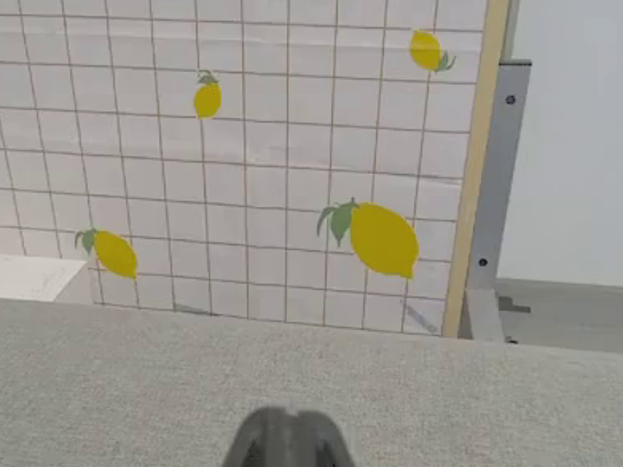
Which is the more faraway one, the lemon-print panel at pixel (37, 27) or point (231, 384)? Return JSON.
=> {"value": "lemon-print panel at pixel (37, 27)"}
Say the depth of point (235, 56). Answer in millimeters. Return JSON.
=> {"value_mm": 880}
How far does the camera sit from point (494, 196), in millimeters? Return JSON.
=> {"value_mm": 1006}
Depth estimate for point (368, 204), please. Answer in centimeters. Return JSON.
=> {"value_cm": 92}
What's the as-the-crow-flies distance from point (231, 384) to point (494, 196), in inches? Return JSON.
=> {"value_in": 27}
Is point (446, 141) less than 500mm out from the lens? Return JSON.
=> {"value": false}
